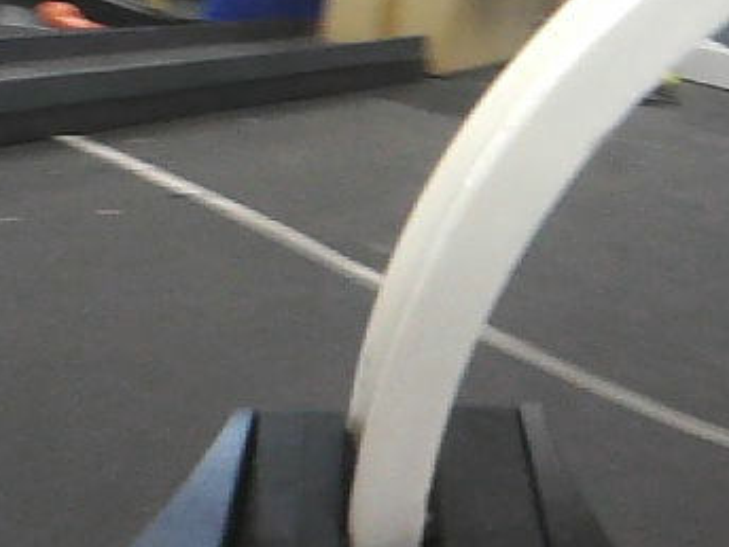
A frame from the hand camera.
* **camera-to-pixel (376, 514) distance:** 10.4 centimeters
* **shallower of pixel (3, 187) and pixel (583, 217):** pixel (3, 187)
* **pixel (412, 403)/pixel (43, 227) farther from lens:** pixel (43, 227)
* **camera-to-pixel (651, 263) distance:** 113.2 centimeters
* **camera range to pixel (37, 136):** 117.8 centimeters
